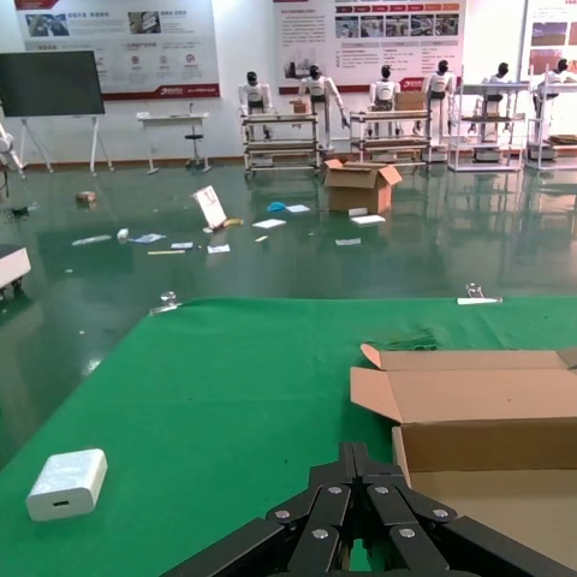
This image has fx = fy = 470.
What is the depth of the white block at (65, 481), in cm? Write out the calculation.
True size ≈ 6.2 cm
Edges: (61, 453), (71, 516)
Size in pixels = √((71 - 61)² + (516 - 453)²) = 64 px
Depth = focal length × true size / size in pixels = 470 × 6.2 / 64 = 45.5 cm
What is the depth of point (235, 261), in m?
3.05
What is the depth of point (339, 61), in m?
5.41
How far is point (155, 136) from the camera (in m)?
5.63
